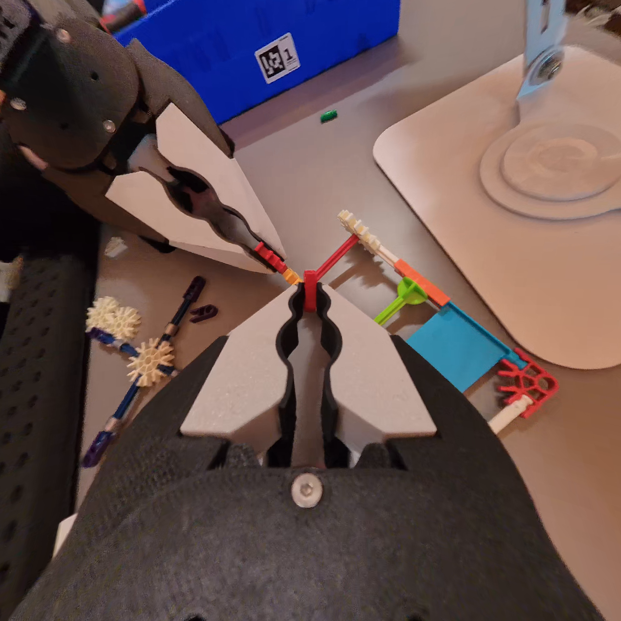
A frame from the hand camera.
What's the z-distance of the blue bin at <269, 50> from the camera (inches)? Format: JSON

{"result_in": 10.5}

Find the depth of the spot at <18, 82>. Report lengths in inches. Format: JSON

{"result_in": 5.1}

how about the spot at <394, 99>, is it farther than 20 inches from the camera
Format: JSON

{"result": false}

